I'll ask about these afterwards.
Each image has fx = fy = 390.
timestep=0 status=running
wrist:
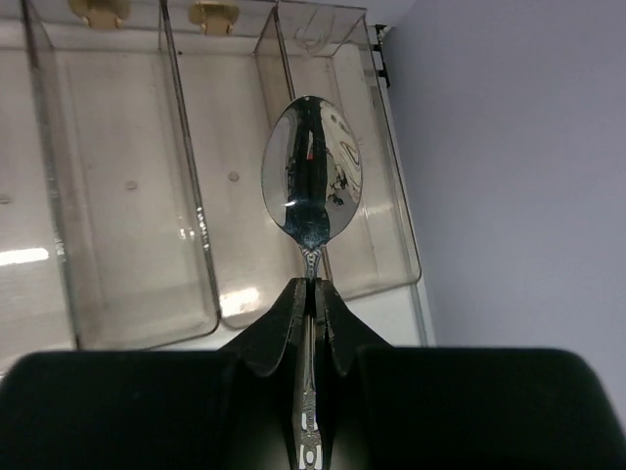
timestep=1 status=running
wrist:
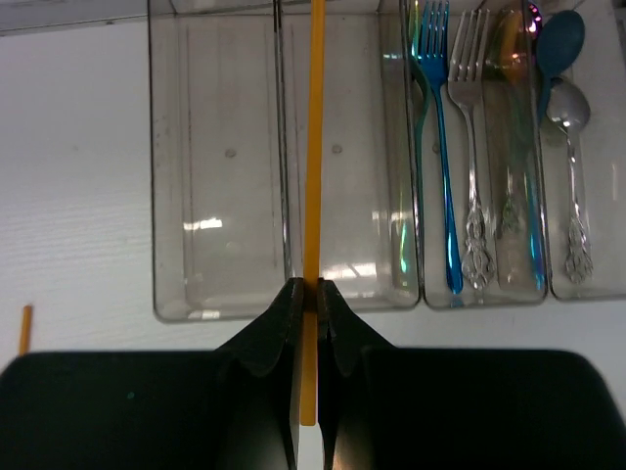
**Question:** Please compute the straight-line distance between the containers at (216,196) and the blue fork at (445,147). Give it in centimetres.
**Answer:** 17.6

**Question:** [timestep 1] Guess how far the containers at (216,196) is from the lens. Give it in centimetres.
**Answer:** 28.4

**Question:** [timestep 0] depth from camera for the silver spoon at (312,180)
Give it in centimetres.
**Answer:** 13.8

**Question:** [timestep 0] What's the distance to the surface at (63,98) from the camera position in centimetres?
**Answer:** 27.7

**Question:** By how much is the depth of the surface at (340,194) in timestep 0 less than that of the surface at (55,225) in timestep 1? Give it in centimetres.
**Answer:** 13.2

